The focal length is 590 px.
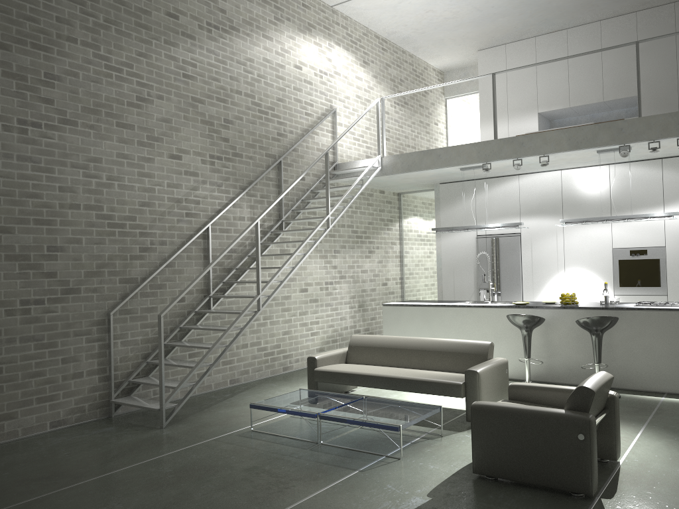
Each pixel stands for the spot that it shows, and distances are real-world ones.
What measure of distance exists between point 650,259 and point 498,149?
2.75 meters

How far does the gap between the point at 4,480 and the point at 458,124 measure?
37.5 feet

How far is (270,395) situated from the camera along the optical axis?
723 cm

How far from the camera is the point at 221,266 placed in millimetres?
7753

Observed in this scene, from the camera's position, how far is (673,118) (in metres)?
7.04

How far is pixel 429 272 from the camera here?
11.3m

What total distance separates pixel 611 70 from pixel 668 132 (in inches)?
170

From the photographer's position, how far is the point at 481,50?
1226cm

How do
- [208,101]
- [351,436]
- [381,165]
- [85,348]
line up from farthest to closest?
[381,165] → [208,101] → [85,348] → [351,436]

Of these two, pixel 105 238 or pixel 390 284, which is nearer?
pixel 105 238

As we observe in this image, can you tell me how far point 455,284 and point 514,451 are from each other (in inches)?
249

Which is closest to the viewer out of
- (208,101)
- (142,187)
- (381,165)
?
(142,187)

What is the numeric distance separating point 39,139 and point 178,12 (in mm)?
2576

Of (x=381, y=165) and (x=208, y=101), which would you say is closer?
(x=208, y=101)

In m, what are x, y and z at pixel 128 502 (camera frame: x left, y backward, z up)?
(1.42, -3.97, -1.68)

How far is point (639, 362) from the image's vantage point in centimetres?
689

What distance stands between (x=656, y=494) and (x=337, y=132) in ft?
24.6

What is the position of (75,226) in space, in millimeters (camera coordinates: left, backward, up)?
(2742, -6118, 286)

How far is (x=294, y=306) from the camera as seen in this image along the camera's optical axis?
896 centimetres

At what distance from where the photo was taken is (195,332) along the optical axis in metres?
7.36

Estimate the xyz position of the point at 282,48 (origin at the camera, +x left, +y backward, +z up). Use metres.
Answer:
(0.87, -8.92, 3.12)

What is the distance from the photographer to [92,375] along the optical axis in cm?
621

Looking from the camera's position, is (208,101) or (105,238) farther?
(208,101)
